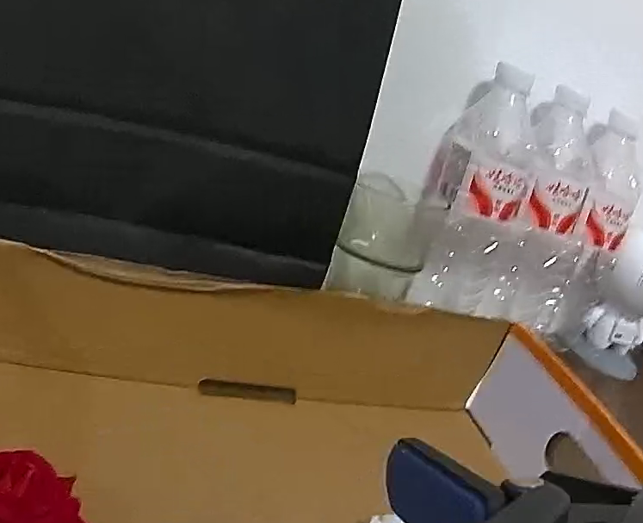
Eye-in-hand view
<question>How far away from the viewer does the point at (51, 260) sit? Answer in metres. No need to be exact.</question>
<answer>0.30 m</answer>
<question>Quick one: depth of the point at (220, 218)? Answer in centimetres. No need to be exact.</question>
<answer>39 cm</answer>
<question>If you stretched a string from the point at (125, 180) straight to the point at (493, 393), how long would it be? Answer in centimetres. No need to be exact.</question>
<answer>27 cm</answer>
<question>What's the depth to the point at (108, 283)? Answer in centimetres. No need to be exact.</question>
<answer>31 cm</answer>
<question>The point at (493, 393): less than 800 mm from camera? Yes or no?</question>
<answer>yes</answer>
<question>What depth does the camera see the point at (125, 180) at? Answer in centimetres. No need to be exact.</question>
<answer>37 cm</answer>
